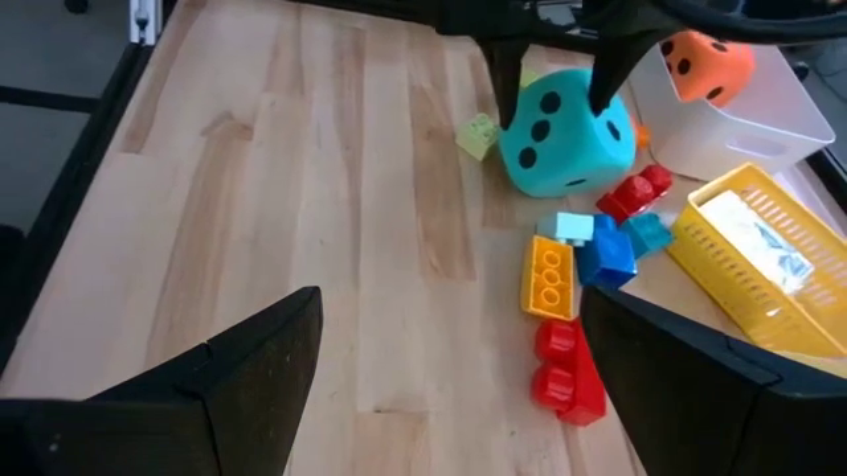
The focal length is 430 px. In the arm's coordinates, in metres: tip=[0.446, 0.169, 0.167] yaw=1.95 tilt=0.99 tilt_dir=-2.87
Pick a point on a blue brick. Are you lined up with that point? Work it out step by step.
Blue brick: at (651, 237)
Where the gripper would land if lowered straight down: (394, 441)
Error right in the picture ~ 0.209 m
Error up in the picture ~ 0.160 m
Picture right, in the arm's axes = (cos(yaw), sin(yaw)) = (cos(1.95), sin(1.95)) = (-0.370, 0.929)
Picture up, in the arm's axes = (-sin(yaw), cos(yaw)) = (-0.929, -0.370)
Move = error right * picture right + error up * picture up = 0.209 * (-0.370, 0.929) + 0.160 * (-0.929, -0.370) = (-0.226, 0.135) m
New position = tip + move = (0.446, 0.169) + (-0.226, 0.135) = (0.220, 0.304) m
Distance to move = sqrt((-0.226)**2 + 0.135**2) = 0.263 m
Lined up (within 0.02 m)? 0.263 >= 0.02, so no
